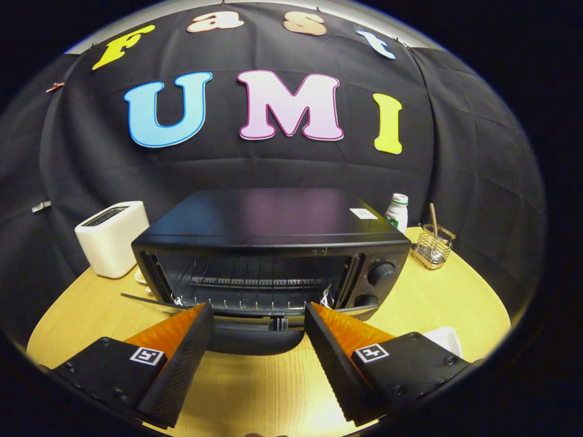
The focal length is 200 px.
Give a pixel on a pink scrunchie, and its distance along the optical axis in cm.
I don't see the pink scrunchie anywhere in the frame.
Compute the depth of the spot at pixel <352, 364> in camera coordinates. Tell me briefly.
Close to 6.3 centimeters.
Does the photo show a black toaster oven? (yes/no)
Yes.
